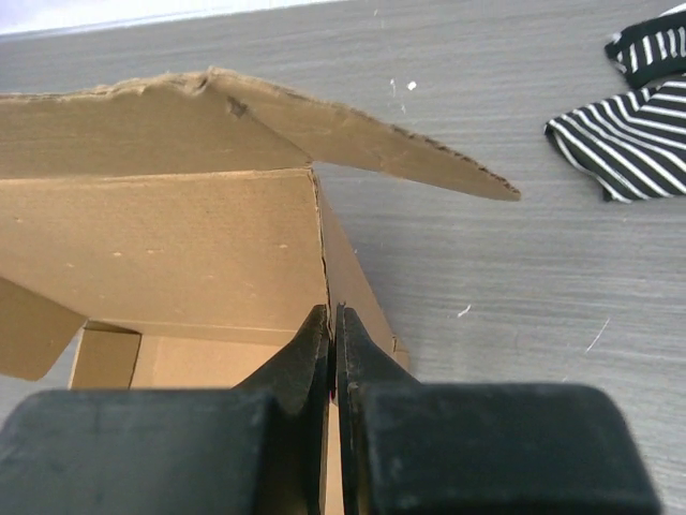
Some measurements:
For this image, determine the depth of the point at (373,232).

36.1 cm

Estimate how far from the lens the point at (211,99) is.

8.6 cm

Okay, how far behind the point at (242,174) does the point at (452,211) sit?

22.1 cm

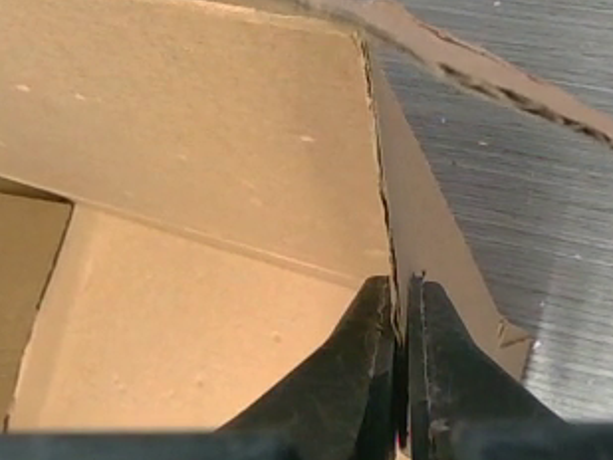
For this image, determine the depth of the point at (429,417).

8.2 cm

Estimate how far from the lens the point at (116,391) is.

40.3 cm

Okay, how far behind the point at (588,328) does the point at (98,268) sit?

10.0 cm

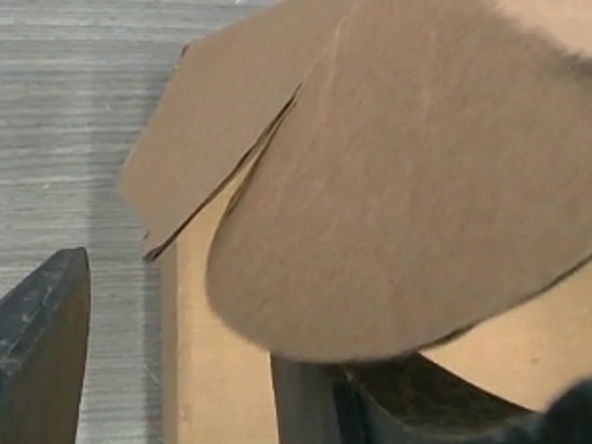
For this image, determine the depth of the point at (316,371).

10.0 cm

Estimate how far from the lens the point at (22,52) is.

31.1 cm

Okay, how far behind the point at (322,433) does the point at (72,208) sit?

21.7 cm

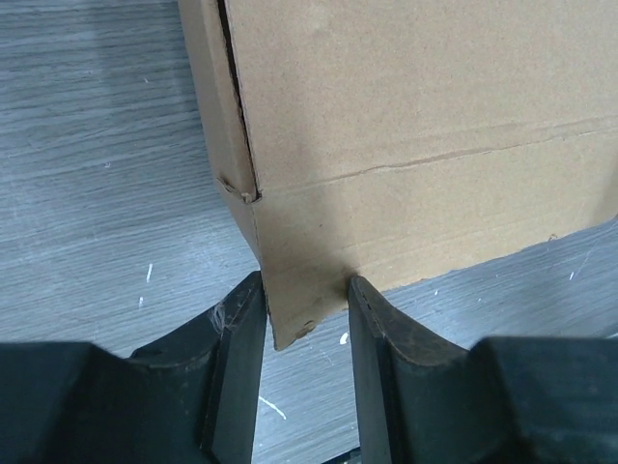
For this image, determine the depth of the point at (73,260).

18.2 cm

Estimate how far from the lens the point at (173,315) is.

21.2 cm

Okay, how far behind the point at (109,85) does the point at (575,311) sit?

20.7 cm

